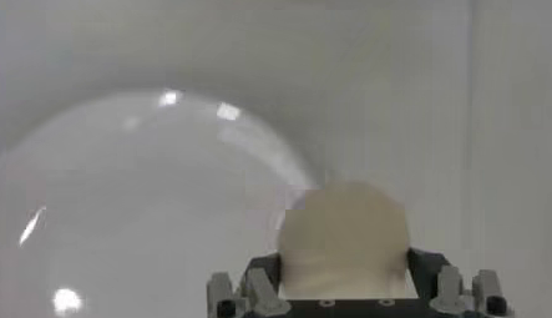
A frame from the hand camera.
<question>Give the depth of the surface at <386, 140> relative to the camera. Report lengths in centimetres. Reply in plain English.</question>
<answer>From where the picture was taken, the surface at <386, 140> is about 45.8 centimetres away.</answer>
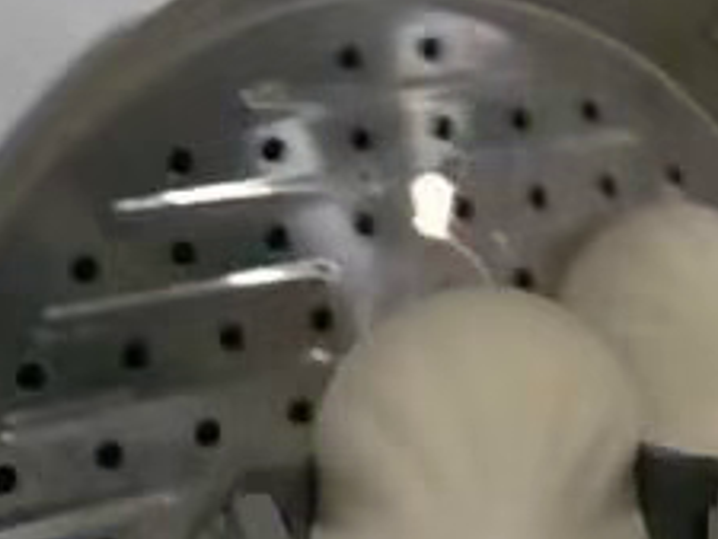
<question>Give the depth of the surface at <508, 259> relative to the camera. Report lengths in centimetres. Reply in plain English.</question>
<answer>From where the picture was taken, the surface at <508, 259> is about 29.8 centimetres away.</answer>
